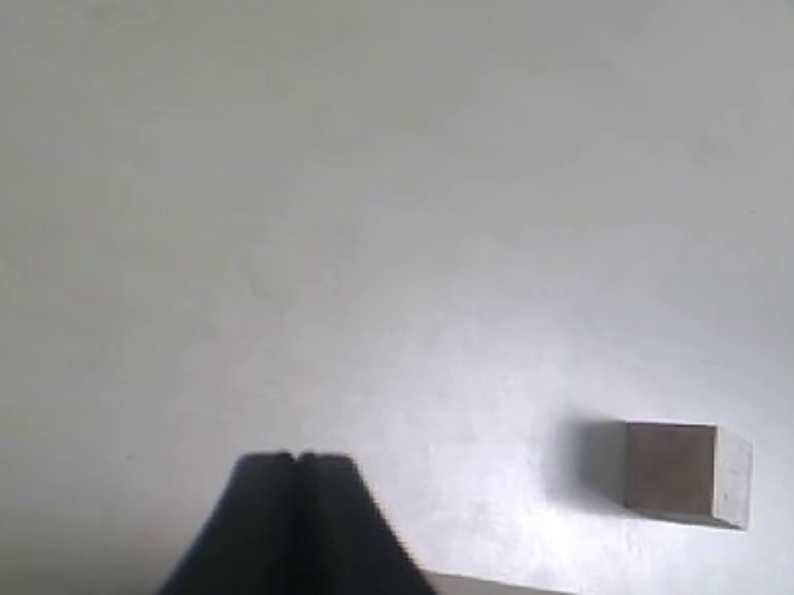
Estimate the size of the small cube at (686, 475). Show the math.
Physical size ~ 5.5 cm
Edge pixels: (626, 473), (749, 478)
Size in the image = sqrt((749 - 626)**2 + (478 - 473)**2) = 123 px
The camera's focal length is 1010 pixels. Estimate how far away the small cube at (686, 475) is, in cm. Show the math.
Distance from the camera = focal length * physical size / size in the image = 1010 * 5.5 / 123 = 45.2 cm
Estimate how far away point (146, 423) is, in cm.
26.2
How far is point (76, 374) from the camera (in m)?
0.25
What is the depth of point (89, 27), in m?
0.26
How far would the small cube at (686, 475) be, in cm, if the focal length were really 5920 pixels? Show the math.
Distance from the camera = focal length * physical size / size in the image = 5920 * 5.5 / 123 = 264.7 cm
